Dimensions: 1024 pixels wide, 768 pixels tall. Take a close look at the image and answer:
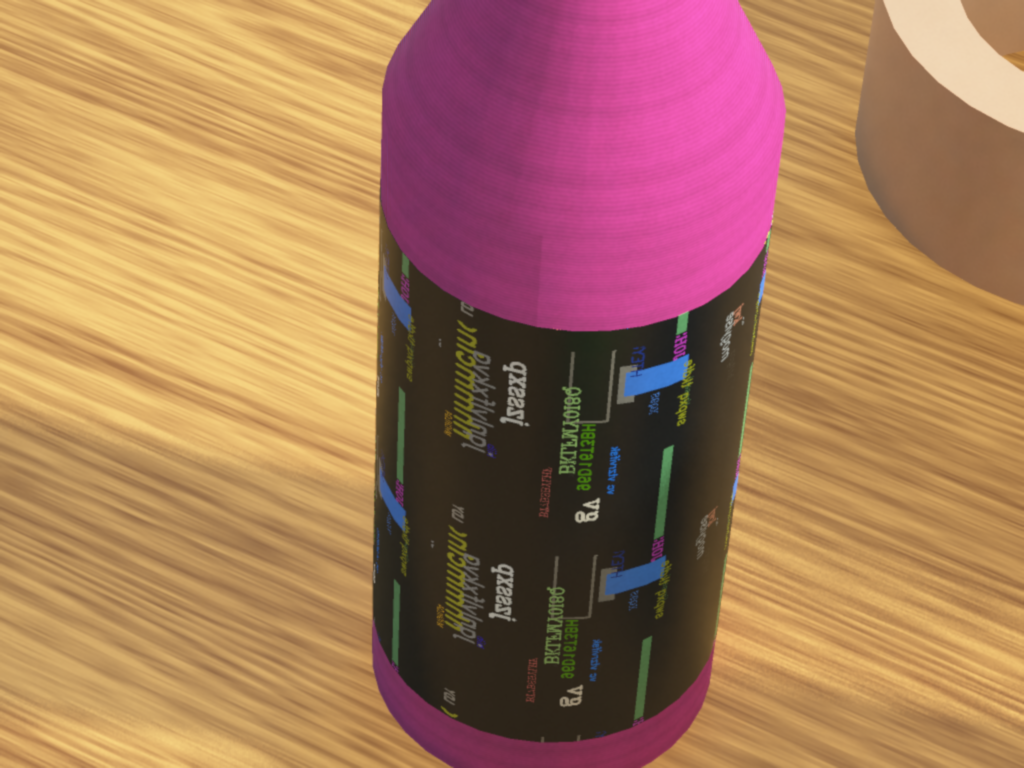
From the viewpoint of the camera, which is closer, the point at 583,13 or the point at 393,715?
the point at 583,13

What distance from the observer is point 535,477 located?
58.5 cm

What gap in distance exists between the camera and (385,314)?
0.589m

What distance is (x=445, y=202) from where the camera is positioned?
549mm

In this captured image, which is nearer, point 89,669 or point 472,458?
point 472,458

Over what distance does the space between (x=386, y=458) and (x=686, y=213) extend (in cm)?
9.4

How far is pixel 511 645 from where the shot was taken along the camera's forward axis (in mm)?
618

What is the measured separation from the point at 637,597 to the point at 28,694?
129mm

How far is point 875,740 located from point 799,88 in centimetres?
19.3

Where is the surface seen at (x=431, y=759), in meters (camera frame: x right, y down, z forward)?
(-0.016, 0.073, 0.653)

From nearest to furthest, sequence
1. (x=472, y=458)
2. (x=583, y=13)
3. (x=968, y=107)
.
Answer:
1. (x=583, y=13)
2. (x=472, y=458)
3. (x=968, y=107)

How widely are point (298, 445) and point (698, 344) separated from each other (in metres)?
0.159

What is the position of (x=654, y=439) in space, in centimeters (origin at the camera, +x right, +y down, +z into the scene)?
(2.5, 1.0, 58.2)

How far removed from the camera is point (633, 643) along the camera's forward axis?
622 millimetres

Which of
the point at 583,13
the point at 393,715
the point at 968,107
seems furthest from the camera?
the point at 968,107

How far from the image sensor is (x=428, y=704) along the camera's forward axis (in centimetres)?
64.3

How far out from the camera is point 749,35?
556 millimetres

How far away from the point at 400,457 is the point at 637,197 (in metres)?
0.087

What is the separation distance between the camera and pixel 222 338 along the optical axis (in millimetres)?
729

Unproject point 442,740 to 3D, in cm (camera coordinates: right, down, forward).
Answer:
(-1.3, 6.9, 64.8)

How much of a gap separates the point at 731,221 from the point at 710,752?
5.62 inches

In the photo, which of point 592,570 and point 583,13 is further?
point 592,570

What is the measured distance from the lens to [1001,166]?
2.372 ft
